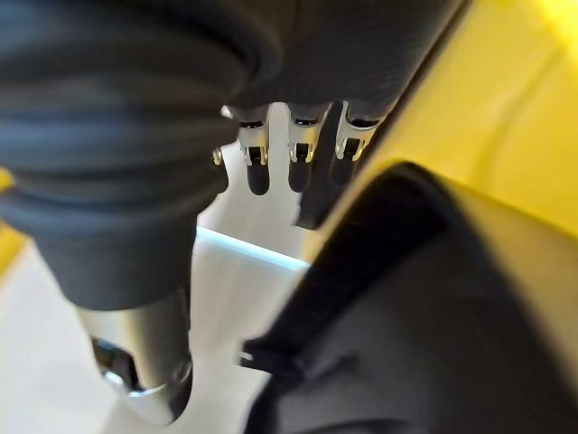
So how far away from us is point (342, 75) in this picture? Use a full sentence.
The picture puts point (342, 75) at a depth of 73 mm.
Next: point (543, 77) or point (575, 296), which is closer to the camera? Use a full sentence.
Of point (543, 77) and point (575, 296), the shallower in depth is point (575, 296).
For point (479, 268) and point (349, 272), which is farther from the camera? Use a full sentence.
Between point (479, 268) and point (349, 272), the object deeper in the scene is point (349, 272).
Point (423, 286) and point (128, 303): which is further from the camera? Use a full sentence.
Given point (423, 286) and point (128, 303), the farther one from the lens is point (423, 286).
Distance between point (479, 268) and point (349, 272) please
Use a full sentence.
The 3D distance between point (479, 268) and point (349, 272) comes to 61 mm.
